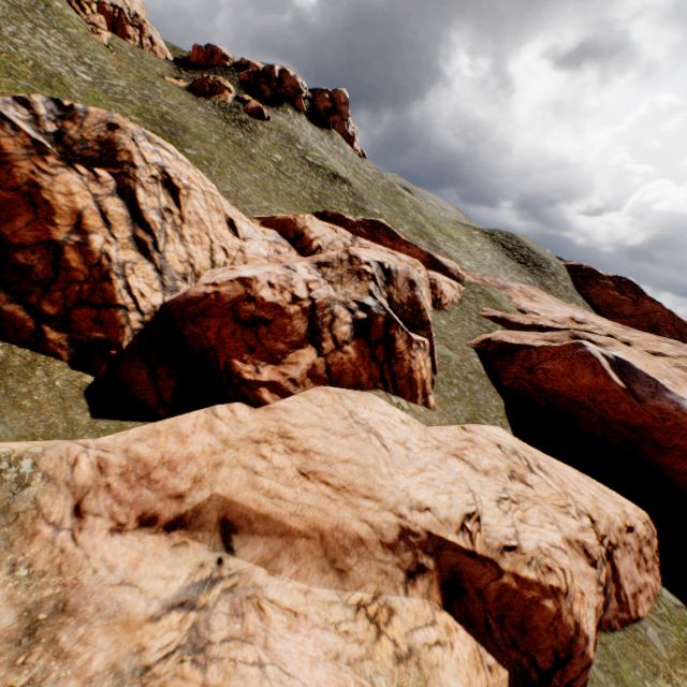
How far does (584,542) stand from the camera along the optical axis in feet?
40.4

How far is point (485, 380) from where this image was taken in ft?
83.5

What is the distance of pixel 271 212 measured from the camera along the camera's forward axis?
3194cm

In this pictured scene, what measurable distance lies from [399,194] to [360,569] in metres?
59.9

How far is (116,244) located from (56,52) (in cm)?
3859

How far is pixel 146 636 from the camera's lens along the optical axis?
695 centimetres

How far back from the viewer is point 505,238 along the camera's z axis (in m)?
62.8

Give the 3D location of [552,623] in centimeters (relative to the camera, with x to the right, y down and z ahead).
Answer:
(588, 787, 967)

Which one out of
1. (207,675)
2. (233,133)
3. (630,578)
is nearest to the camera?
(207,675)

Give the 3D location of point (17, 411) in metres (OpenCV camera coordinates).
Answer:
(-10.10, 2.11, 10.65)

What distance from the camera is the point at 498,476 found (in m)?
14.0

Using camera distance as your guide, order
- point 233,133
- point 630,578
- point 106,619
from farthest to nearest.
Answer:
point 233,133
point 630,578
point 106,619

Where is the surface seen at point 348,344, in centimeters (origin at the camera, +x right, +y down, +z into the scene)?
(23, 3, 1611)

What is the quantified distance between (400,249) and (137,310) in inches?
1108

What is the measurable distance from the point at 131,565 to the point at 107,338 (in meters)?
8.21

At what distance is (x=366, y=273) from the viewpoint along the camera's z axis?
1845cm

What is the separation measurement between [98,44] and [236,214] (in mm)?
40788

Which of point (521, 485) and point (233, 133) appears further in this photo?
point (233, 133)

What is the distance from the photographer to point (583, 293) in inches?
2397

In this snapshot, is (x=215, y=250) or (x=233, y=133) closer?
(x=215, y=250)

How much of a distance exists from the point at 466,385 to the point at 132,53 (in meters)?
62.2

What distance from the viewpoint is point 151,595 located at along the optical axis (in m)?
7.71

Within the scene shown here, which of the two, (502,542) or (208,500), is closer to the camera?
(208,500)
